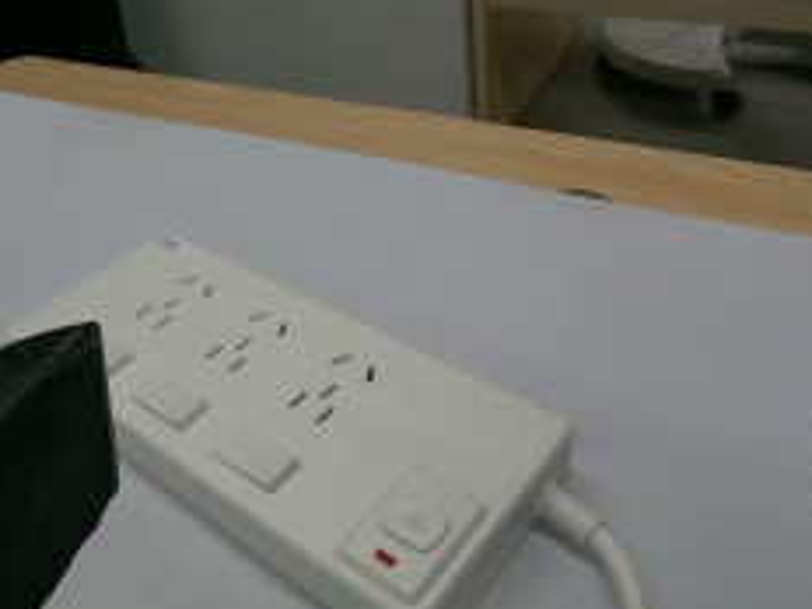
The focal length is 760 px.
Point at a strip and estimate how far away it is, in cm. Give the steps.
Pixel: (299, 432)
Edges: (210, 516), (350, 320)
Apparent span = √((350 − 210)² + (516 − 320)²) = 241 px
True span ≈ 8.7 cm
Depth = focal length × true span ÷ apparent span = 760 × 8.7 ÷ 241 = 27.4 cm
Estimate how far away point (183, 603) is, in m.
0.234
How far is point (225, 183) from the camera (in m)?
0.433
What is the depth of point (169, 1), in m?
1.731
